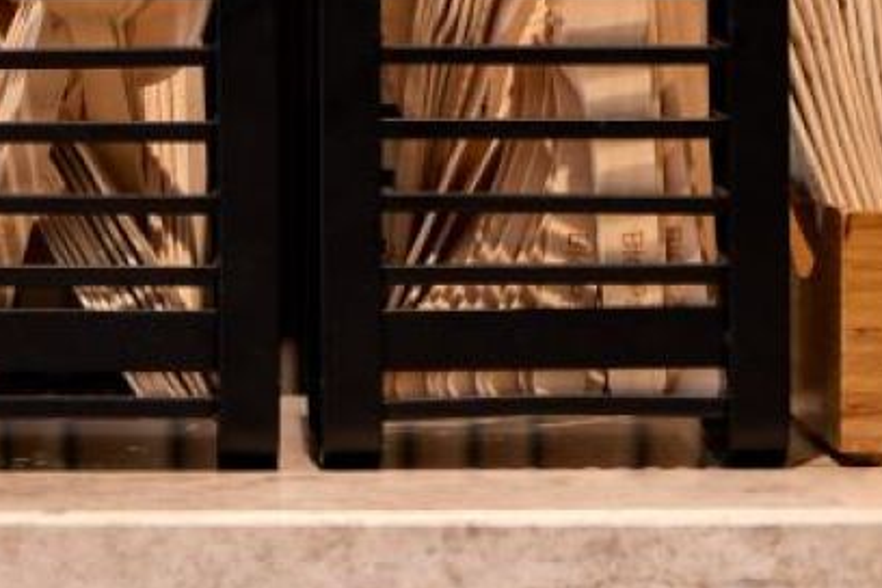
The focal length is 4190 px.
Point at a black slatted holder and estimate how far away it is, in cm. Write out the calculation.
Location: (554, 338)
Edge pixels: (321, 249), (785, 176)
Size in the image = √((785 − 321)² + (249 − 176)²) = 470 px
Actual size ≈ 11.8 cm
Distance from the camera = focal length × actual size / size in the image = 4190 × 11.8 / 470 = 105.2 cm
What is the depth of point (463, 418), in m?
1.05
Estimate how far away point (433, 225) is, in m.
1.08
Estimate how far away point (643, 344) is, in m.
1.05
